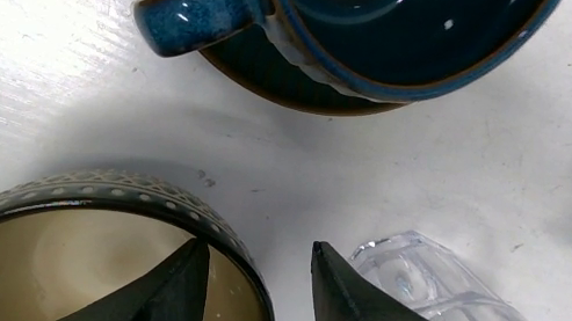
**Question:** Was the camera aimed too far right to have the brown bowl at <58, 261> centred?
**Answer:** Yes

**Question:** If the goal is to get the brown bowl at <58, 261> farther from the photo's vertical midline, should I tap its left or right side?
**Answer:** Right

